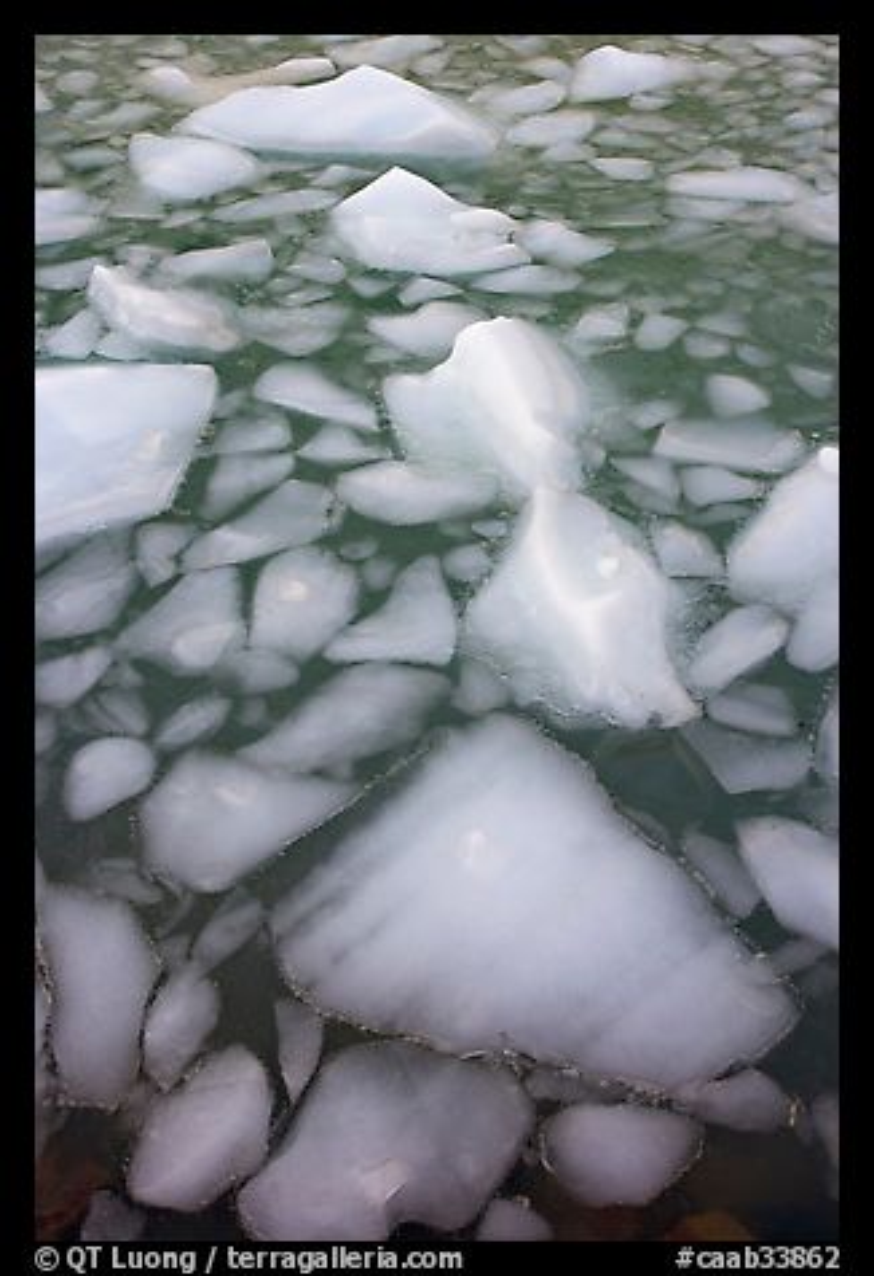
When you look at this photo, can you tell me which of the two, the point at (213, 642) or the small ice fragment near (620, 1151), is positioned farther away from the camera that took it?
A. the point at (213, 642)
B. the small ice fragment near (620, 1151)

A

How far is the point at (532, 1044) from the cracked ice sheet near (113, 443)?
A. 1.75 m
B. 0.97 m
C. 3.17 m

A

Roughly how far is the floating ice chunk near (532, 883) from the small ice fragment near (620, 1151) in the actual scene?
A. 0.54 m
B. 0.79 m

A

